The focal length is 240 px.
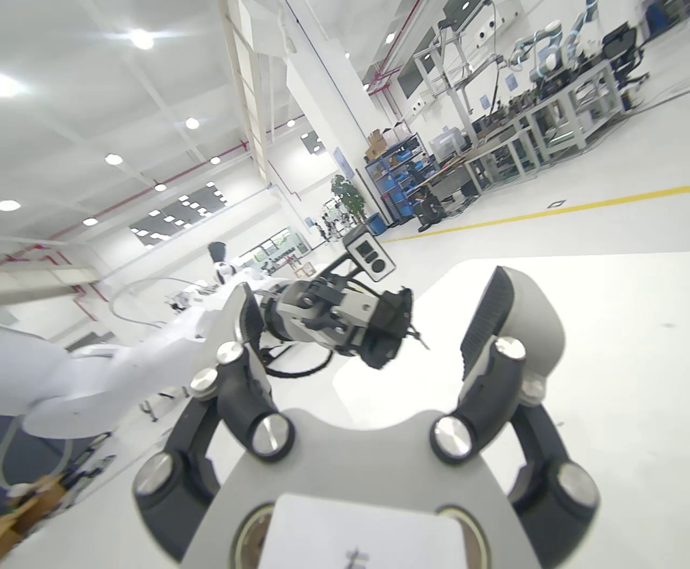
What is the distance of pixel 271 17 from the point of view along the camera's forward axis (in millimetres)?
3901

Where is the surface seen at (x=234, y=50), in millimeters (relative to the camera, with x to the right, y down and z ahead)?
(-2599, -4256, 4754)

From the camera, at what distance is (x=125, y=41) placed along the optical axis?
11.753 ft

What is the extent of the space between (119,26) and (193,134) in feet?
8.54

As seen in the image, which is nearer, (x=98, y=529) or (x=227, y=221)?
(x=98, y=529)

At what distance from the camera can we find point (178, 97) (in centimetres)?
489.3

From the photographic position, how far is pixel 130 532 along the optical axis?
5.292ft

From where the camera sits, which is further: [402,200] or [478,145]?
[402,200]

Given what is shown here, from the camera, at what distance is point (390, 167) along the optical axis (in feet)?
15.79

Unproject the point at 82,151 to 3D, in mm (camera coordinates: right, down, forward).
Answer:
(-5213, -2106, 4402)

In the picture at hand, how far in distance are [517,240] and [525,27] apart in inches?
202.29

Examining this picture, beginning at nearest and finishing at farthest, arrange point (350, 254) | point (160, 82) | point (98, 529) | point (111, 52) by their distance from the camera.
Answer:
1. point (350, 254)
2. point (98, 529)
3. point (111, 52)
4. point (160, 82)

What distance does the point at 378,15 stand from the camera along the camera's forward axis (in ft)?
17.79

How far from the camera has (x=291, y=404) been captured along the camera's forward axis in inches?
75.84

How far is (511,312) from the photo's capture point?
76 millimetres

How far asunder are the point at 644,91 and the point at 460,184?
2.72 metres

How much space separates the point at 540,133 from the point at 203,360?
14.149 ft
